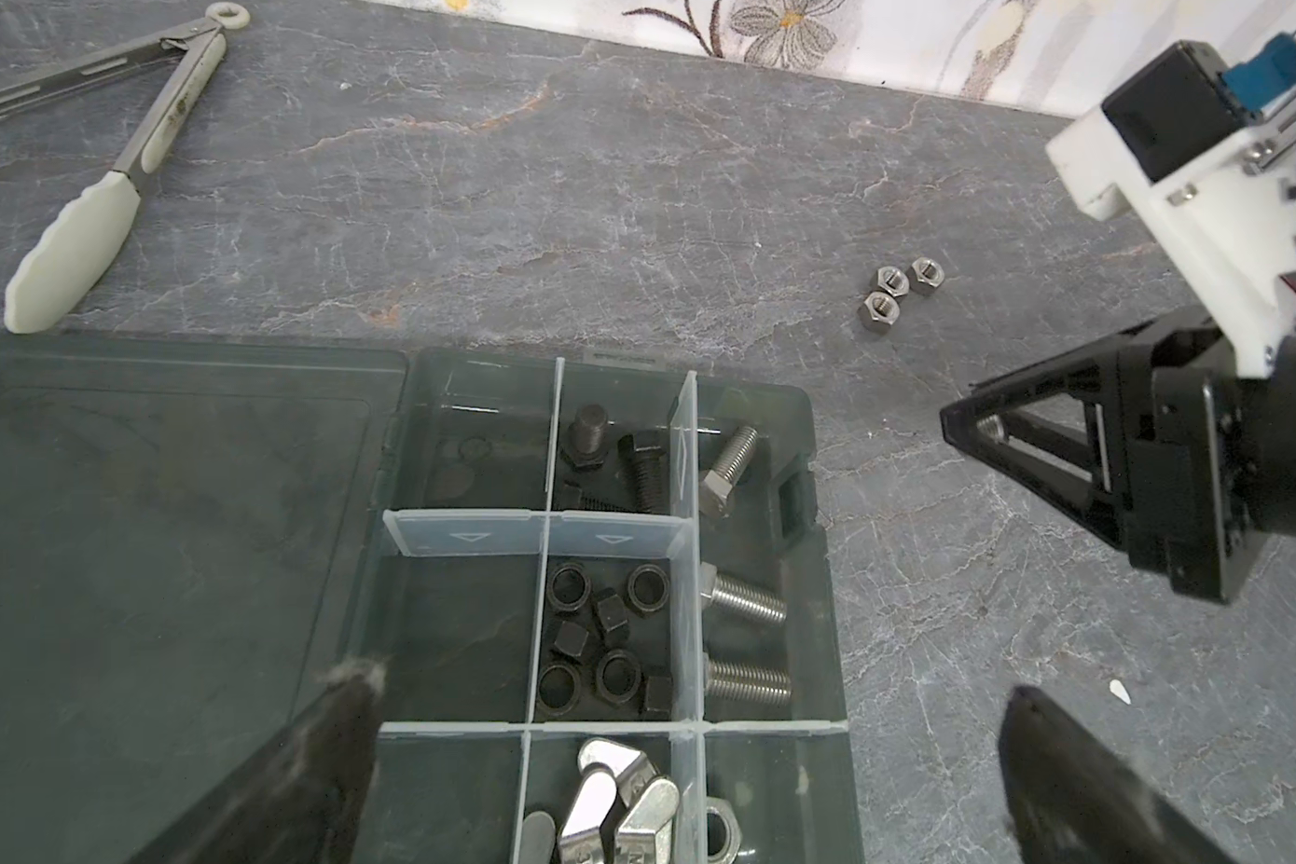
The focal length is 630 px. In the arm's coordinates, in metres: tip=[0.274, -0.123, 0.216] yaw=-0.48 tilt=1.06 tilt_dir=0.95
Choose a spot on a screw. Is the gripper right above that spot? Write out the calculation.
Screw: pixel (725, 593)
Spot straight below the gripper: (562, 762)
Gap right in the picture ≈ 0.069 m
Gap up in the picture ≈ 0.064 m
Picture right, in the arm's axes = (cos(yaw), sin(yaw)) = (cos(-0.48), sin(-0.48)) = (0.887, -0.462)
Picture up, in the arm's axes = (-sin(yaw), cos(yaw)) = (0.462, 0.887)
Move = gap right × picture right + gap up × picture up = 0.069 × (0.887, -0.462) + 0.064 × (0.462, 0.887) = (0.091, 0.025) m
Target = tip + move = (0.274, -0.123) + (0.091, 0.025) = (0.365, -0.098) m
Distance to move = √(0.091² + 0.025²) = 0.094 m
Lined up (within 0.02 m)? 0.094 ≥ 0.02, so no
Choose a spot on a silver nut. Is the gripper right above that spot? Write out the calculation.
Silver nut: pixel (881, 309)
Spot straight below the gripper: (562, 762)
Gap right in the picture ≈ 0.194 m
Gap up in the picture ≈ 0.250 m
Picture right, in the arm's axes = (cos(yaw), sin(yaw)) = (cos(-0.48), sin(-0.48)) = (0.887, -0.462)
Picture up, in the arm's axes = (-sin(yaw), cos(yaw)) = (0.462, 0.887)
Move = gap right × picture right + gap up × picture up = 0.194 × (0.887, -0.462) + 0.250 × (0.462, 0.887) = (0.288, 0.132) m
Target = tip + move = (0.274, -0.123) + (0.288, 0.132) = (0.562, 0.009) m
Distance to move = √(0.288² + 0.132²) = 0.317 m
Lined up (within 0.02 m)? 0.317 ≥ 0.02, so no
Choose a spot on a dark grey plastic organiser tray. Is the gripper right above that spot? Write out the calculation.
Dark grey plastic organiser tray: pixel (141, 523)
Spot straight below the gripper: (562, 762)
Gap right in the picture ≈ -0.191 m
Gap up in the picture ≈ 0.085 m
Picture right, in the arm's axes = (cos(yaw), sin(yaw)) = (cos(-0.48), sin(-0.48)) = (0.887, -0.462)
Picture up, in the arm's axes = (-sin(yaw), cos(yaw)) = (0.462, 0.887)
Move = gap right × picture right + gap up × picture up = -0.191 × (0.887, -0.462) + 0.085 × (0.462, 0.887) = (-0.130, 0.164) m
Target = tip + move = (0.274, -0.123) + (-0.130, 0.164) = (0.144, 0.041) m
Distance to move = √((-0.130)² + 0.164²) = 0.209 m
Lined up (within 0.02 m)? 0.209 ≥ 0.02, so no
